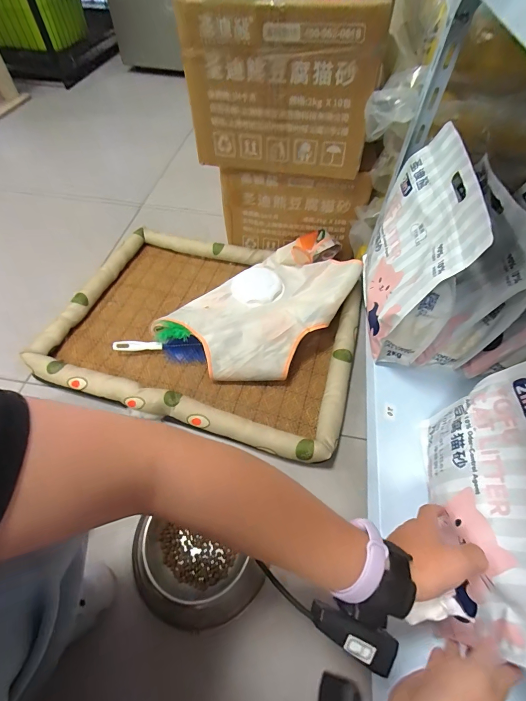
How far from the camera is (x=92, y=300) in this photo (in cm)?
75.2

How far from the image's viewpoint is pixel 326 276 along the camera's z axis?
0.713 m

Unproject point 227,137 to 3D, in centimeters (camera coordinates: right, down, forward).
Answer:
(-6.4, -39.1, 60.7)

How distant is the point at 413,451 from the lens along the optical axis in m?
0.499

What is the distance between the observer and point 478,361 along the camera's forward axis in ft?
1.785

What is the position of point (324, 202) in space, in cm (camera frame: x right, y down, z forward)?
(13.0, -31.5, 70.5)

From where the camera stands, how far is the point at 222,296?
70.9cm

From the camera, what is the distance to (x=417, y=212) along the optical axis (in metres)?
0.506

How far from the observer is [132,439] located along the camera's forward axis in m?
0.205

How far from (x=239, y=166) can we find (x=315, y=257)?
0.801ft

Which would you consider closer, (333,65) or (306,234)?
(333,65)

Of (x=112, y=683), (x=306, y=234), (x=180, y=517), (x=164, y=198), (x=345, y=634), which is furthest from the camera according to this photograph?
(x=164, y=198)

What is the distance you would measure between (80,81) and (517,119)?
5.044 ft

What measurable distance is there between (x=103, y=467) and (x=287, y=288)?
0.592 meters

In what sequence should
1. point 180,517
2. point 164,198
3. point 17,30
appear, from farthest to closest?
point 17,30 → point 164,198 → point 180,517

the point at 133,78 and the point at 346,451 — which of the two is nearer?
the point at 346,451

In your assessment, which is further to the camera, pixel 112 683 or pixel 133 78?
pixel 133 78

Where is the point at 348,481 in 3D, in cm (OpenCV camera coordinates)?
(14.5, 22.1, 55.9)

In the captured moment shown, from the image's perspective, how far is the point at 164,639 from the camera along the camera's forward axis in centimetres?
45.8

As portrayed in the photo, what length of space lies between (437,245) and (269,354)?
0.321 metres

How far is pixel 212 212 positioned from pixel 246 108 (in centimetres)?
38.1

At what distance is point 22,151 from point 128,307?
785mm

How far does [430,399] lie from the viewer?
1.785 ft
